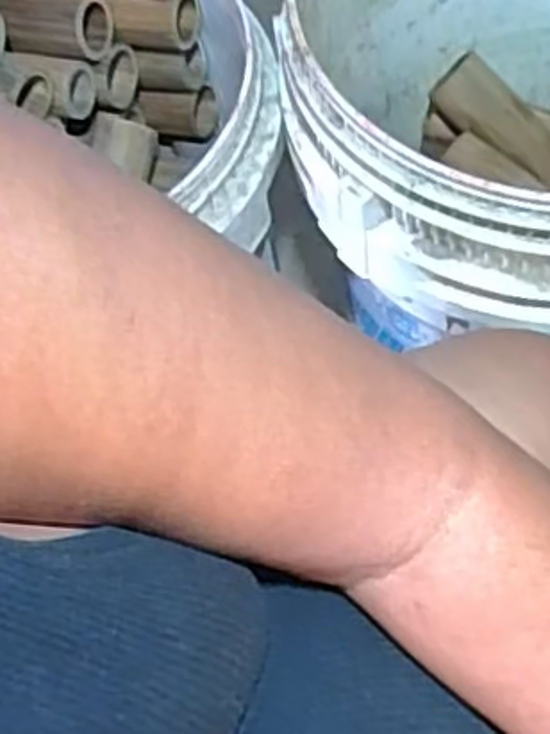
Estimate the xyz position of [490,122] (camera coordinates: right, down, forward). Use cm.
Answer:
(19.9, -22.5, 93.7)

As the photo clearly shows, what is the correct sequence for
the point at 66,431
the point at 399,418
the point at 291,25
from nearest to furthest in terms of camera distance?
the point at 66,431 < the point at 399,418 < the point at 291,25

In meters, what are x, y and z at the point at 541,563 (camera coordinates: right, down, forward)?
(0.091, 0.067, 0.342)

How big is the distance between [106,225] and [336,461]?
0.335 ft

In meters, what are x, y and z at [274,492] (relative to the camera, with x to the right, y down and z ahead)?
(0.000, 0.037, 0.306)

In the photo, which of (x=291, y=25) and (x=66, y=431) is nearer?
(x=66, y=431)

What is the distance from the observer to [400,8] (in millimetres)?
942

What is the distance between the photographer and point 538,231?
63.8cm

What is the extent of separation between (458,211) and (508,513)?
34.2cm

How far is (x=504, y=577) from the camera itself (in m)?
0.341

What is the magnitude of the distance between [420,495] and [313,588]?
0.076 metres

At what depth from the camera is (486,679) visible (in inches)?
14.20

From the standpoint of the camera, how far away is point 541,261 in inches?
26.62

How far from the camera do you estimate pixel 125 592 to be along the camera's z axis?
0.885 ft

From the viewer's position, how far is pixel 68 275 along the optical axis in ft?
0.820

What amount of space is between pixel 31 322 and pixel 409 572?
0.174 meters

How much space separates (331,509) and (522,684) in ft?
0.330

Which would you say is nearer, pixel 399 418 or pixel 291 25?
pixel 399 418

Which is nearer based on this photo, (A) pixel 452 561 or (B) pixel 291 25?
(A) pixel 452 561

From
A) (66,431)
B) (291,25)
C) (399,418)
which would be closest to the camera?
(66,431)

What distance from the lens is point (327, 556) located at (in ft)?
1.113

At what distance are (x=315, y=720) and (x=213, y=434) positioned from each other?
0.380ft

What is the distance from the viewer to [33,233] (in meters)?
0.246
